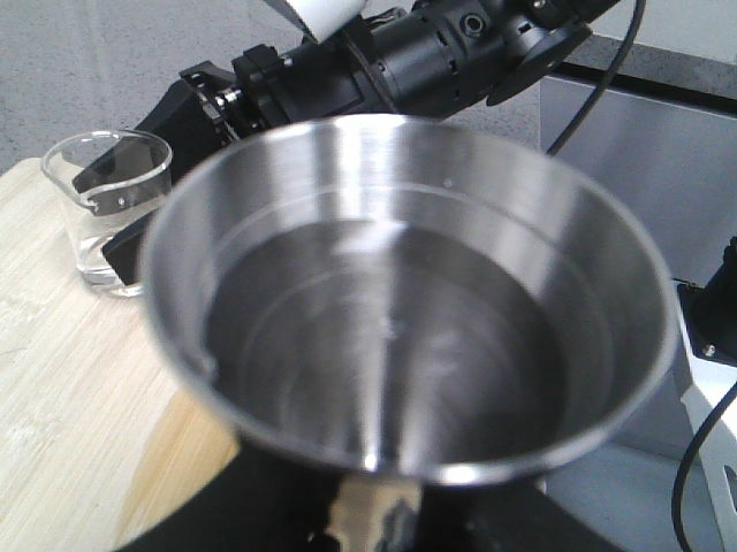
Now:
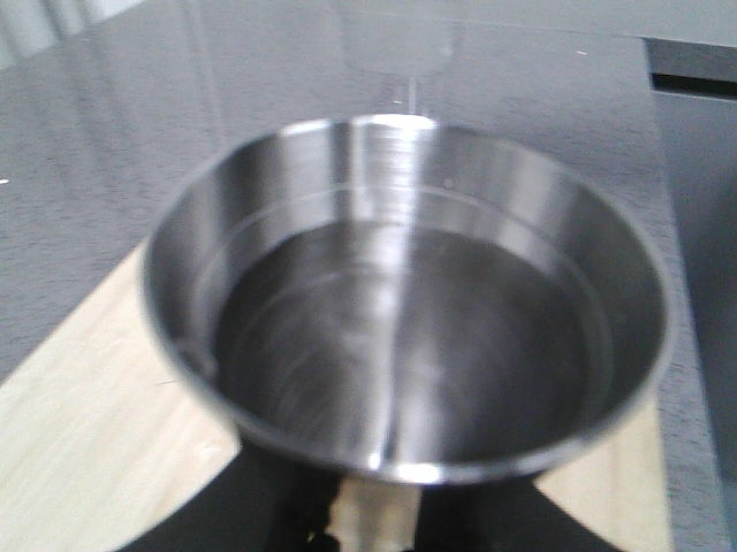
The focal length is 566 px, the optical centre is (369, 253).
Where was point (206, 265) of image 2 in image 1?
moved
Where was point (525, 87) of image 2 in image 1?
hidden
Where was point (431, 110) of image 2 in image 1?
hidden
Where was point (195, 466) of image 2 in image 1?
[15, 445]
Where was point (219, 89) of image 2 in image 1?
[92, 29]
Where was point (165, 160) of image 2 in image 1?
[20, 104]
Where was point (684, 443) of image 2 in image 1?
hidden
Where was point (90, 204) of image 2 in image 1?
out of view
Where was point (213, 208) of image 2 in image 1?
moved
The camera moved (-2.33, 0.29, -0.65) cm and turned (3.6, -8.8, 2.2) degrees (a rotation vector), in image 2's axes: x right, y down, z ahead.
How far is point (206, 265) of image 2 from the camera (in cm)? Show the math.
Match in image 1: it moved, so can't triangulate
Depth ≈ 10.7 cm
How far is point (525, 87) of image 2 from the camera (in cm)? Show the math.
Match in image 1: hidden, so can't triangulate
Depth ≈ 55.1 cm
